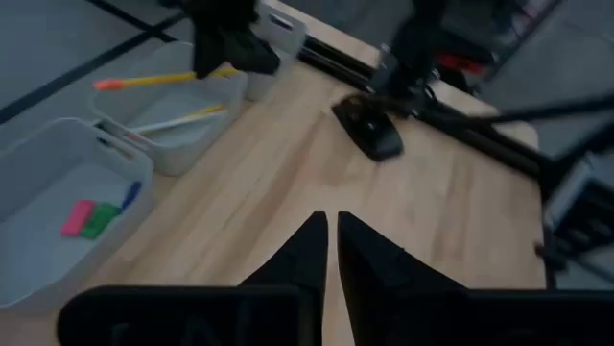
Which way is the pink eraser seen at [83, 207] from the fingertips, left or right, and how far? Round it. Reply in plain English. Answer: To line the gripper up with the pink eraser seen at [83, 207], it needs to move 12 inches left.
find the forward offset of the pink eraser seen at [83, 207] from the fingertips along the tool axis
Round it. Reply in plain English. Answer: The pink eraser seen at [83, 207] lies ahead of the gripper tips, along the gripper axis, by 10 inches.
